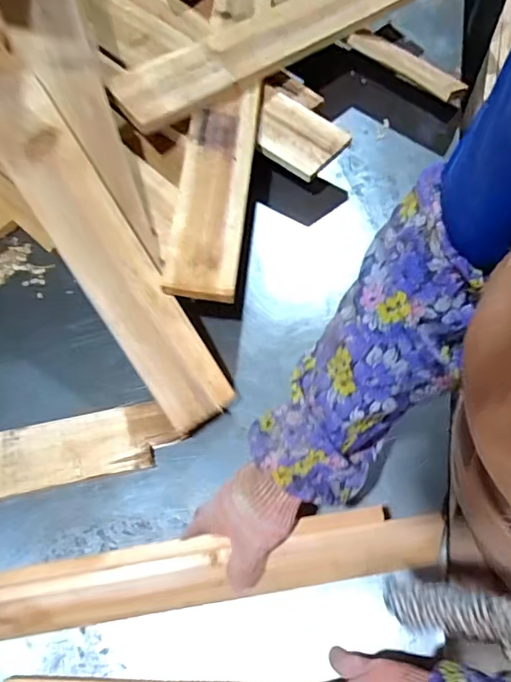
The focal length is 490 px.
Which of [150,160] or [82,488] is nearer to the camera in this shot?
[82,488]

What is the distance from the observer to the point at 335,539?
17.71 inches

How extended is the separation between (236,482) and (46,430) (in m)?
0.25

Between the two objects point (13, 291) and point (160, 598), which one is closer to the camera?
point (160, 598)

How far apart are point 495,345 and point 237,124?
21.27 inches

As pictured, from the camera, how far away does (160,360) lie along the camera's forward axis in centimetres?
56.7

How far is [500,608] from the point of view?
23.0 cm

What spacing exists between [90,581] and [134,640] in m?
0.10

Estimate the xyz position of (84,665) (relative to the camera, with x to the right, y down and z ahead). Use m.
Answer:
(-0.178, 0.334, 0.460)

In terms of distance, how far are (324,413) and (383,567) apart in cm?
20.6

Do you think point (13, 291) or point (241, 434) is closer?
point (241, 434)

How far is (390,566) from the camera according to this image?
1.541 feet

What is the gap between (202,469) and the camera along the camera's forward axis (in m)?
0.56

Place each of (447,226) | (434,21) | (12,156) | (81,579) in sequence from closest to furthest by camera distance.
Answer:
(447,226) → (81,579) → (12,156) → (434,21)

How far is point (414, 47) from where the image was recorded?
0.85 meters

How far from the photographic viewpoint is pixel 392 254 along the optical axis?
343 millimetres

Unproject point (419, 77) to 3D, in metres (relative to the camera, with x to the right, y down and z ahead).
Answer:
(0.241, -0.361, 0.789)

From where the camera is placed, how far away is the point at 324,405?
0.40 metres

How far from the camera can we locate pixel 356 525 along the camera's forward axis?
451mm

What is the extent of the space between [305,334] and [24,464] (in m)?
0.36

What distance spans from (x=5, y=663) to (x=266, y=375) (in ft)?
1.38

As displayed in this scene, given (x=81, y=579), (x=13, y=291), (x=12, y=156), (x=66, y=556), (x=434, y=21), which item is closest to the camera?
(x=81, y=579)

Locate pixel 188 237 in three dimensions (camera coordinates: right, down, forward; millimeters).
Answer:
(-71, -104, 587)
